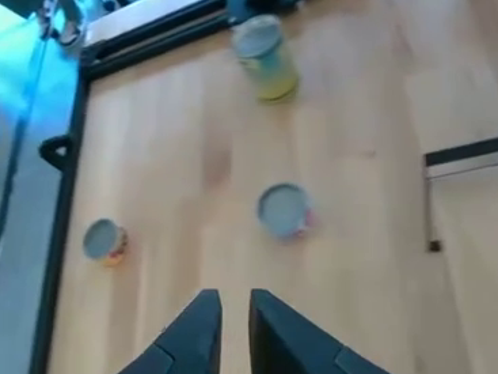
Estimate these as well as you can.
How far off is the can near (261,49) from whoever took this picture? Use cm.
55.7 centimetres
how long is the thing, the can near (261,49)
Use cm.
11.3 centimetres
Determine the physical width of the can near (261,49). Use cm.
6.1 centimetres
